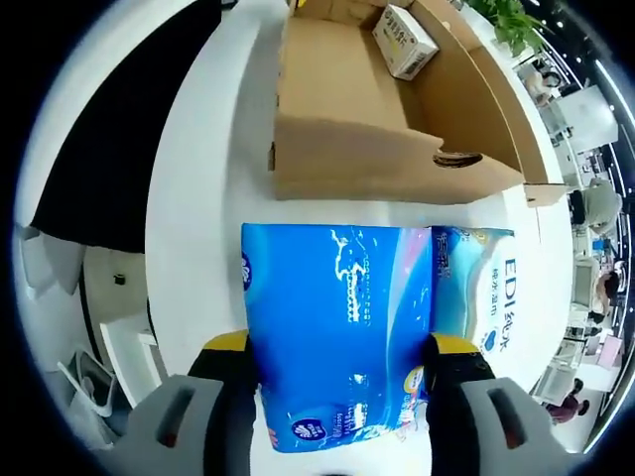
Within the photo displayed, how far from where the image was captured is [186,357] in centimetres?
11.1

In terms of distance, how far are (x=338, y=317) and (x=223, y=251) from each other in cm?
9.6

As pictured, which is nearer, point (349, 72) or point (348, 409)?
point (348, 409)

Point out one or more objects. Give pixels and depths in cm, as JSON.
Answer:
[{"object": "shoe box", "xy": [347, 119], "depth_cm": 5.5}, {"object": "blue tissue pack", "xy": [337, 327], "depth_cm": 7.1}, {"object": "white table", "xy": [198, 198], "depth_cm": 12.4}]

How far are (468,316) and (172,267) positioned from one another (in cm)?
20.0

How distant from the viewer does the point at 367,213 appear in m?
0.153

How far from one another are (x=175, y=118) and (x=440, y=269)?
0.790 ft

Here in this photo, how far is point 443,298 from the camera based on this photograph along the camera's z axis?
0.120 meters

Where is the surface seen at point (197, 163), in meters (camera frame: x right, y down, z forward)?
(-0.100, -0.059, 0.125)

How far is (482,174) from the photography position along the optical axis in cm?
8.9

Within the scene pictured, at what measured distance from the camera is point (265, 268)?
0.243 ft

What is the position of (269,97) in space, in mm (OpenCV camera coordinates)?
(-54, -124, 142)

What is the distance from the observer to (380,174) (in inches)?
3.86

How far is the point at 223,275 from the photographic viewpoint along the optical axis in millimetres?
126

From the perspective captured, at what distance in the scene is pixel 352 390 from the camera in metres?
0.072

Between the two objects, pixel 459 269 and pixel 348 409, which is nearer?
pixel 348 409

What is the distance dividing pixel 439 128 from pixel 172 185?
234 millimetres

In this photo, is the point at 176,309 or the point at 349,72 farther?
the point at 349,72
